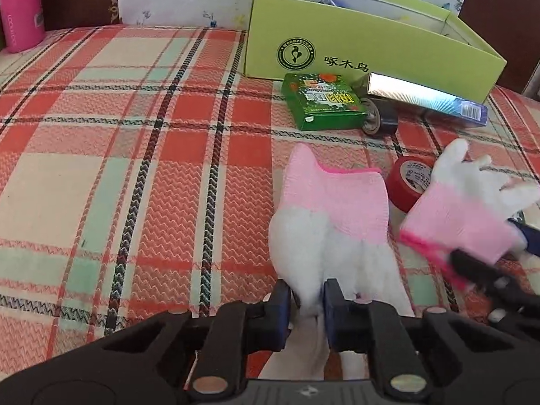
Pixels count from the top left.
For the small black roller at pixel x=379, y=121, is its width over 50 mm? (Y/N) N.
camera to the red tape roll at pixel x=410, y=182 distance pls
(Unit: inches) About 9.4 in.
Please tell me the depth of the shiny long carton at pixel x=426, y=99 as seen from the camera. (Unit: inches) About 11.8 in.
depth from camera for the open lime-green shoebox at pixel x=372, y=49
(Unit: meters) About 0.291 m.
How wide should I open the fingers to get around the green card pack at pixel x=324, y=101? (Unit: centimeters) About 6.6 cm.
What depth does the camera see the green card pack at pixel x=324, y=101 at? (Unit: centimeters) About 27.7 cm.
